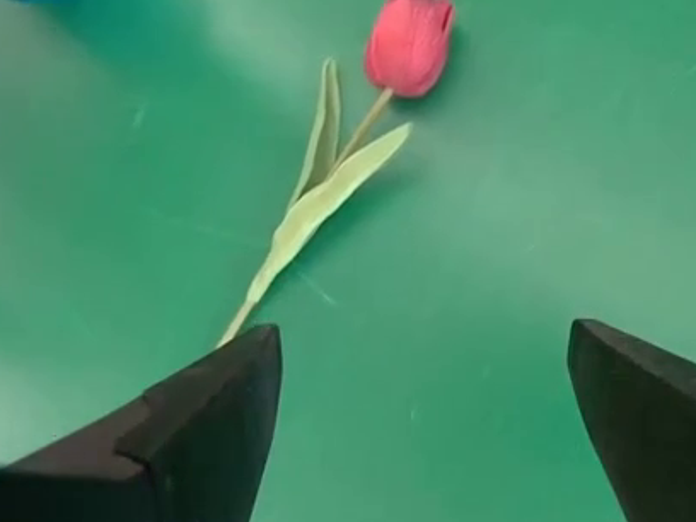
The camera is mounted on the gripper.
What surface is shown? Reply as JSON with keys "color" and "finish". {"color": "green", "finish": "smooth, slightly shiny"}
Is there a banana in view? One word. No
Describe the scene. A single pinkish-red tulip with pale green leaves lies diagonally on a smooth green surface. Two dark gripper fingers reach in from the lower left and right, and a bit of something blue shows at the top left corner.
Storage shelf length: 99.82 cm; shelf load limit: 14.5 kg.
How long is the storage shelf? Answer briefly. 99.82 cm
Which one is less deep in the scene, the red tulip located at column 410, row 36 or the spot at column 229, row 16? The red tulip located at column 410, row 36.
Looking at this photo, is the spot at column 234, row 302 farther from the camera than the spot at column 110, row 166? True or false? False.
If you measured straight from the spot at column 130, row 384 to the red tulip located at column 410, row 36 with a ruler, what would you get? 21.9 cm.
